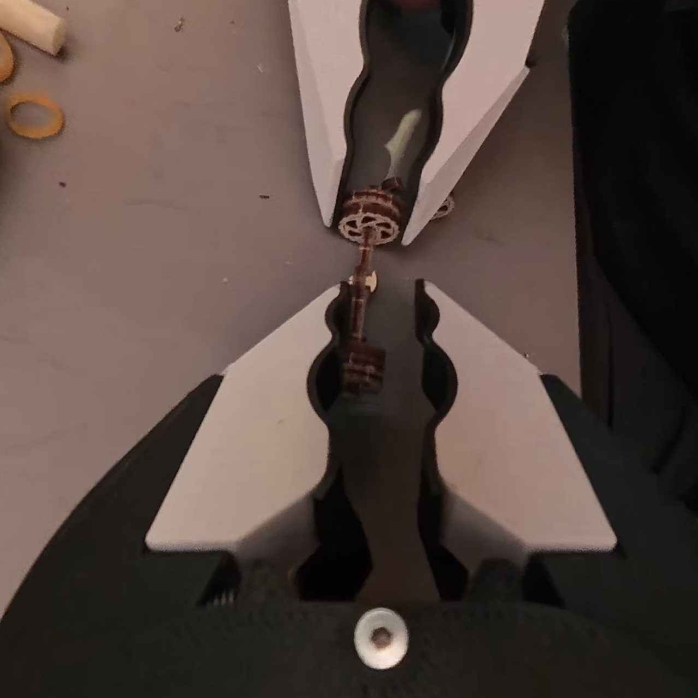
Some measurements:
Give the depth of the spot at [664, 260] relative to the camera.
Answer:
9.3 inches.
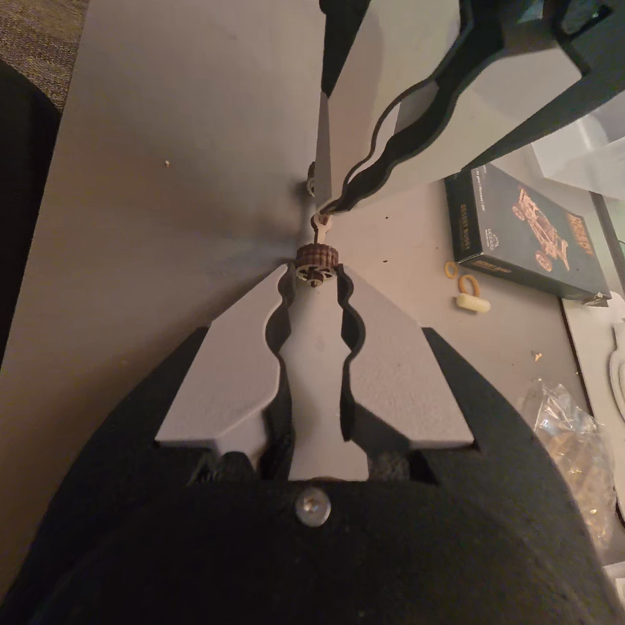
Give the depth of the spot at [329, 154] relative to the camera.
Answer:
4.5 inches.
